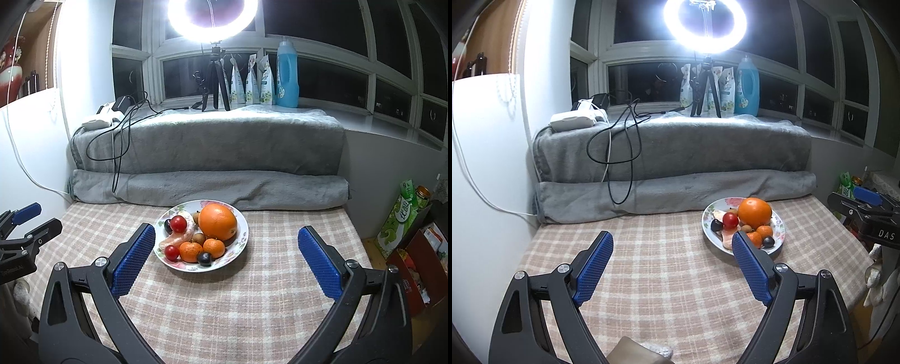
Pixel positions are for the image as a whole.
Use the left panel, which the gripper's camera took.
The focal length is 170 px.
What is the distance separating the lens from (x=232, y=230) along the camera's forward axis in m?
0.287

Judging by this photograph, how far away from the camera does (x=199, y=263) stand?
24.3cm

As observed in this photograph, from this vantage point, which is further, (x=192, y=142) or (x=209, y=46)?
(x=209, y=46)

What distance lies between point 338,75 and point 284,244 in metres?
1.234

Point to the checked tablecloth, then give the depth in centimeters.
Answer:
(252,293), 22.0 centimeters

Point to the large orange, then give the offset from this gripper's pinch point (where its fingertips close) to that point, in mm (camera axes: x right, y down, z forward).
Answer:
[218, 221], offset (-13, 40, 155)

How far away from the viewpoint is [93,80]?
46.5 centimetres

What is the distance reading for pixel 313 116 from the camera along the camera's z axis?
0.372 m

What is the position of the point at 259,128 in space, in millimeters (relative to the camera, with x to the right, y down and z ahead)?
(74, -105, 356)

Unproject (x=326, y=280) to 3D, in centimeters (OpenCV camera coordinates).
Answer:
(5.2, 5.4, 6.6)

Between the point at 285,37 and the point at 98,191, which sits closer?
the point at 98,191

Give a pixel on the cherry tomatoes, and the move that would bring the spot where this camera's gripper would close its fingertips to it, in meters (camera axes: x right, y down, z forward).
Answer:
[178, 224], offset (-0.084, 0.048, 0.162)

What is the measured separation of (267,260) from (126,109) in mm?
595

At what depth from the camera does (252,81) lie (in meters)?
0.638

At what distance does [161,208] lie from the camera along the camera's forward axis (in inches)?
16.22

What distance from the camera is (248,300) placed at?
0.208 m

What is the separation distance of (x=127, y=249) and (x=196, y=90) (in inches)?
46.66

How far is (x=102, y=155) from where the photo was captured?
42.6 cm

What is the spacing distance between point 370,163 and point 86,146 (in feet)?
2.809

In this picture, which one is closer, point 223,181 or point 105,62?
point 223,181
